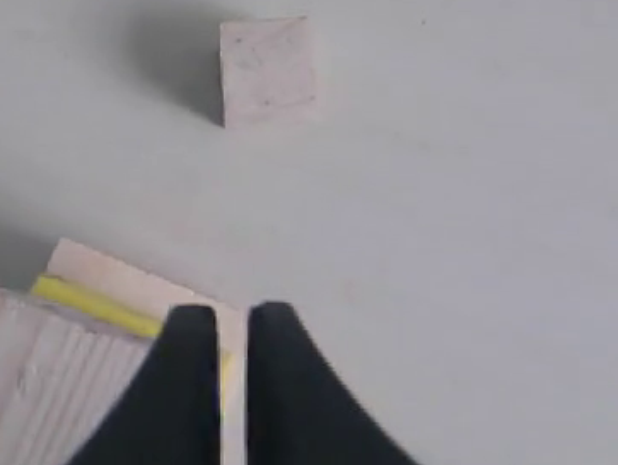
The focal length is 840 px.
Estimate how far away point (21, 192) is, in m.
0.387
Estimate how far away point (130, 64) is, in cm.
40.0
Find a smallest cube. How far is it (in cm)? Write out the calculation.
Location: (268, 70)
Edges: (265, 21), (271, 121)
Apparent size = √((271 - 265)² + (121 - 21)²) = 100 px
Real size ≈ 4.4 cm
Depth = focal length × real size / apparent size = 840 × 4.4 / 100 = 37.0 cm
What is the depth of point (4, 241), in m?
0.383
